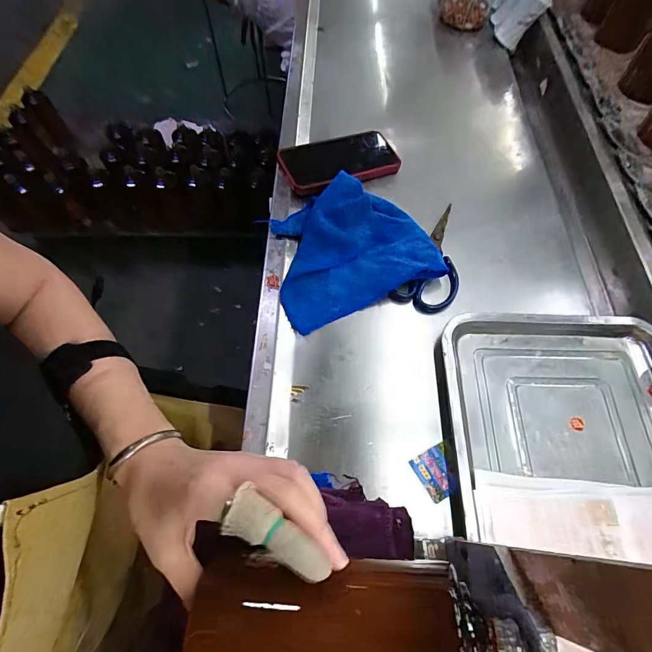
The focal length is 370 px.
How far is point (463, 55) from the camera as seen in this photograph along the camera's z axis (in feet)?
2.756

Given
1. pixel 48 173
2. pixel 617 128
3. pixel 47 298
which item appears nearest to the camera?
pixel 47 298

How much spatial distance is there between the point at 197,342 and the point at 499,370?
1.046m

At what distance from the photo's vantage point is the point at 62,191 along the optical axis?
1167 millimetres

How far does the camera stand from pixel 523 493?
338mm

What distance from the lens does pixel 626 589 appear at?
0.147 m

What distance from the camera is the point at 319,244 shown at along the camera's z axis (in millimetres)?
458

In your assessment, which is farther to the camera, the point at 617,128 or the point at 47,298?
the point at 617,128

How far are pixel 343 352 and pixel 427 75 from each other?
2.861ft

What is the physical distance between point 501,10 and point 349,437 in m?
0.968

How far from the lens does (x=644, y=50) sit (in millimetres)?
619

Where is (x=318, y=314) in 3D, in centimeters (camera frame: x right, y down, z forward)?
(-0.7, -1.3, 42.3)

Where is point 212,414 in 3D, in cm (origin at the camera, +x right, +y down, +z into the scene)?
(-15.3, 12.0, 50.3)

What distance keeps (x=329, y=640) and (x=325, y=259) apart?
35.5 centimetres

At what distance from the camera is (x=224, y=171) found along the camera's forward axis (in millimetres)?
1089

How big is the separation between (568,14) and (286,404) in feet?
3.280

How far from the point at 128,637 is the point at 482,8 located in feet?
3.943

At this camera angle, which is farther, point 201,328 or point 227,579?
point 201,328

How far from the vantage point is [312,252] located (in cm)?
45.3

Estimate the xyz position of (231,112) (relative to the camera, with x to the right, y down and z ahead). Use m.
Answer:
(-0.386, -0.881, 1.587)

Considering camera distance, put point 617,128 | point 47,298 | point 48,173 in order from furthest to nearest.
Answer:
point 48,173
point 617,128
point 47,298

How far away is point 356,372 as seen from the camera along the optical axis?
1.303 feet

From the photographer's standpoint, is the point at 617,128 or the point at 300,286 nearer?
the point at 300,286
